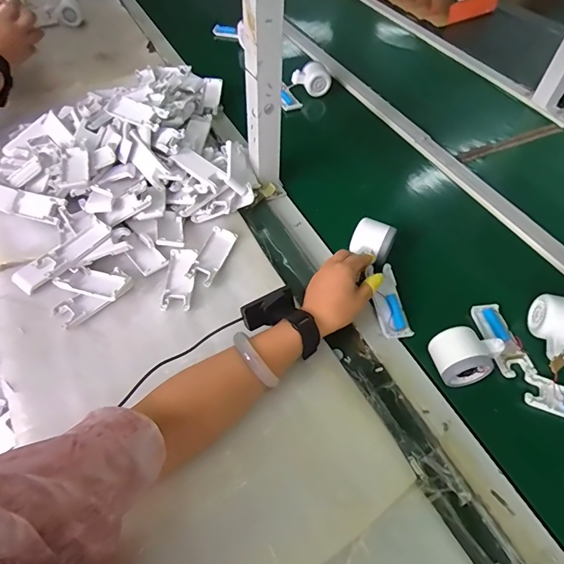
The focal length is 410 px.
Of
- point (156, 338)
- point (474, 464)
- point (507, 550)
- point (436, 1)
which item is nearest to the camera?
point (507, 550)

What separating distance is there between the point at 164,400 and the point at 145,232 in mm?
282

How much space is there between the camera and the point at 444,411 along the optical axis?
475mm

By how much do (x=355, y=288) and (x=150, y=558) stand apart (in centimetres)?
33.8

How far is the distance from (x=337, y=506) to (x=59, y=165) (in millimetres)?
588

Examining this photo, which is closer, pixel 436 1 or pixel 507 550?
pixel 507 550

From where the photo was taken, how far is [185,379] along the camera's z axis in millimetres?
418

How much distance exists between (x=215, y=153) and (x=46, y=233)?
0.285 metres

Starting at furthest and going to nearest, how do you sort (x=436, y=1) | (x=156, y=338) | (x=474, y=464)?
(x=436, y=1)
(x=156, y=338)
(x=474, y=464)

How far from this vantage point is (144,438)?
349 millimetres

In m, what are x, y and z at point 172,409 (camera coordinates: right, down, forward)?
(-0.109, 0.127, 0.403)

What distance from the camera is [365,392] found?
0.477 metres

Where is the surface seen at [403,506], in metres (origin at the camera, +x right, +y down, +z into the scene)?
(0.121, 0.225, 0.406)

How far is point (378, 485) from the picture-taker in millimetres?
417

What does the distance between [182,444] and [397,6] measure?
1423 millimetres

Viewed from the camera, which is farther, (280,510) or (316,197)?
(316,197)

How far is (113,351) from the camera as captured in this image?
50.0cm

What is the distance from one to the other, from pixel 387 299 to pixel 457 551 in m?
0.281

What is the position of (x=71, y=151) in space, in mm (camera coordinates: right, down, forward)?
(-314, -194, 605)

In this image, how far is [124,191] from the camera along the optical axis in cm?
60.5

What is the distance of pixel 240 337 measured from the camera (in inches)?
17.80

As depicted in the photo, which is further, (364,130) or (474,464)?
(364,130)

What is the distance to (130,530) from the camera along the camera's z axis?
0.358 metres
